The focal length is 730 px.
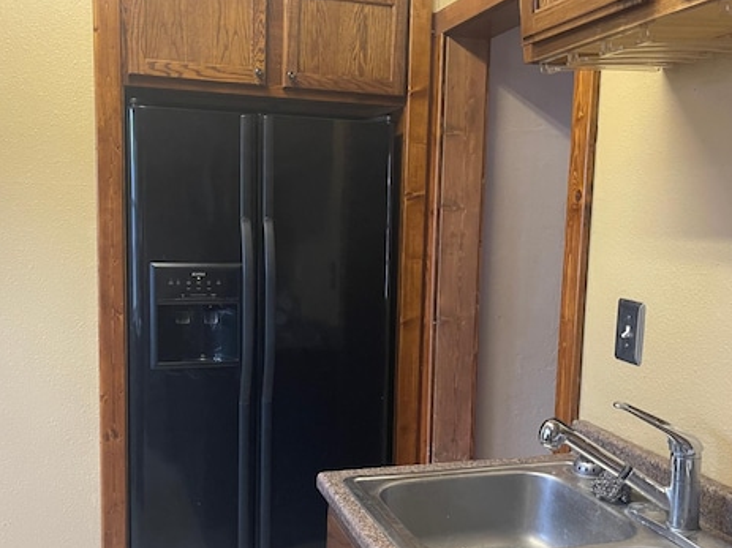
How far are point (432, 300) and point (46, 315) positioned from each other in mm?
1270

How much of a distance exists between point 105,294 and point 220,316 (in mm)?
367

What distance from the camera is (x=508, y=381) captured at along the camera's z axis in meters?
2.70

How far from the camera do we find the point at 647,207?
58.9 inches

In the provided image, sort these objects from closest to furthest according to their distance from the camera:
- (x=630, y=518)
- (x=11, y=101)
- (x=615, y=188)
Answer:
(x=630, y=518)
(x=615, y=188)
(x=11, y=101)

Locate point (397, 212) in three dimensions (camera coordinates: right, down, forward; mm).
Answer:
(110, -214, 2543)

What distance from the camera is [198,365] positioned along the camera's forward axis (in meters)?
2.32

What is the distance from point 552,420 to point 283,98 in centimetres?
144

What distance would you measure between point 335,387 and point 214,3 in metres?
1.30

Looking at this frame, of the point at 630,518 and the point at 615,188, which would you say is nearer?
the point at 630,518

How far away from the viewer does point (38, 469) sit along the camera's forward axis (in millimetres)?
2289

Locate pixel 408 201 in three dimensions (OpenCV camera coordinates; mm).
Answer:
(148, -253, 2549)

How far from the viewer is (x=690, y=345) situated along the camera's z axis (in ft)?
4.53

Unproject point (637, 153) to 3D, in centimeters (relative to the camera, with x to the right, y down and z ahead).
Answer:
(56, -25, 153)

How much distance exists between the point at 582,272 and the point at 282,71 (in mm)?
1231

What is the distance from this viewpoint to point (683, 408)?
1.39 m

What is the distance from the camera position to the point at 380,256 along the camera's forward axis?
8.23ft

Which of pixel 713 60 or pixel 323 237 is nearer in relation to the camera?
pixel 713 60

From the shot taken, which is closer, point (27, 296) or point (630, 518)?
point (630, 518)

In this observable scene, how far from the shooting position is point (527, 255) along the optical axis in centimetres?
268

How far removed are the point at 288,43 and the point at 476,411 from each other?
1446 millimetres

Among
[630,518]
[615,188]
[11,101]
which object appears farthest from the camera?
[11,101]

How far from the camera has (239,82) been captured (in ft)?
7.64
